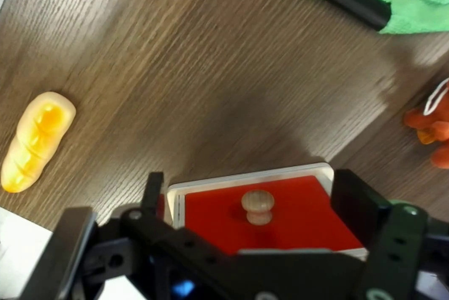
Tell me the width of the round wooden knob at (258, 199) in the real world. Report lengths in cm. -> 2.1 centimetres
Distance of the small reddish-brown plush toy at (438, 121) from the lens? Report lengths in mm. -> 229 millimetres
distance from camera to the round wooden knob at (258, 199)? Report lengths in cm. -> 22.9 centimetres
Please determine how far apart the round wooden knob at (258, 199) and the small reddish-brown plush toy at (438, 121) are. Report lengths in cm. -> 14.5 centimetres
